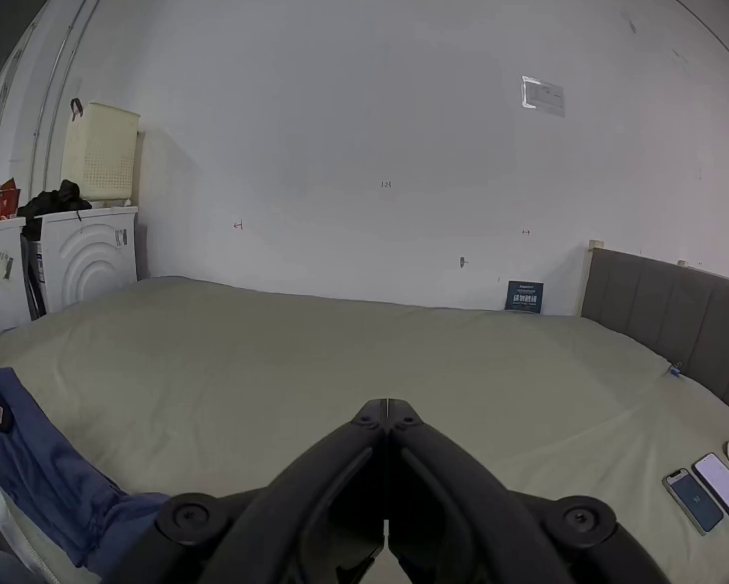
**Question:** Which is the more distant of the spot at <336, 345> and the spot at <564, 406>?
**Answer:** the spot at <336, 345>

**Question:** Find the distance between the spot at <561, 103> and the camera. (in millimeters) No need to be exact.
**Answer:** 857 millimetres

**Question:** The spot at <402, 90>: how much farther than the spot at <286, 356>, in millimeters? No need to be exact.
**Answer:** 323 millimetres

**Question:** Let me know the depth of the spot at <589, 148>. (in millimeters) No need to be exact.
**Answer:** 890 millimetres

**Question:** How far back from the lens is the spot at <589, 73>, in millimeters? No need to be exact.
**Answer:** 777 millimetres

